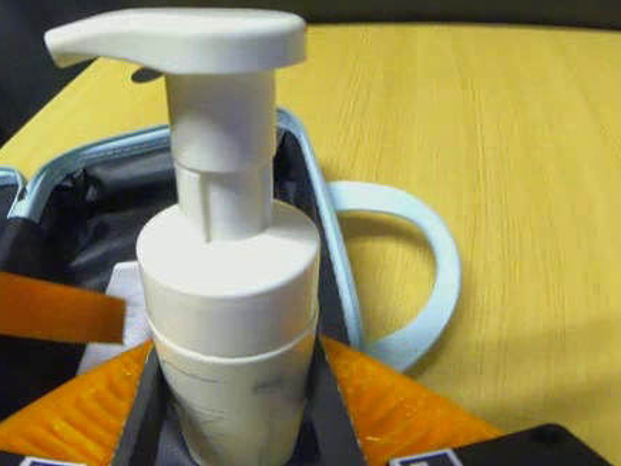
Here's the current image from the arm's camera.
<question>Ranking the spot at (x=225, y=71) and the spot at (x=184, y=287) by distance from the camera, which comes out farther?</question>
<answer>The spot at (x=184, y=287).</answer>
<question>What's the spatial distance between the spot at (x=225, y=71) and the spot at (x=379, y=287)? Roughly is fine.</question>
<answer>Approximately 27 centimeters.</answer>
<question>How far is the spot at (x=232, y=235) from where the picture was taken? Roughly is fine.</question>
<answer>Approximately 10 centimeters.</answer>
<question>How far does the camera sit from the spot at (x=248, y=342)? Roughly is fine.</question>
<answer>Approximately 10 centimeters.</answer>
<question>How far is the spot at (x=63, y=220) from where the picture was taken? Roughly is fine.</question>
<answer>Approximately 35 centimeters.</answer>
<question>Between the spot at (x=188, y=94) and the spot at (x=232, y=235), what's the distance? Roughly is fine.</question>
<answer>Approximately 4 centimeters.</answer>
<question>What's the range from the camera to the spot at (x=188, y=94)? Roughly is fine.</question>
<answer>Approximately 8 centimeters.</answer>
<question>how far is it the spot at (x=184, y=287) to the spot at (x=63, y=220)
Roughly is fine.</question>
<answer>Approximately 31 centimeters.</answer>
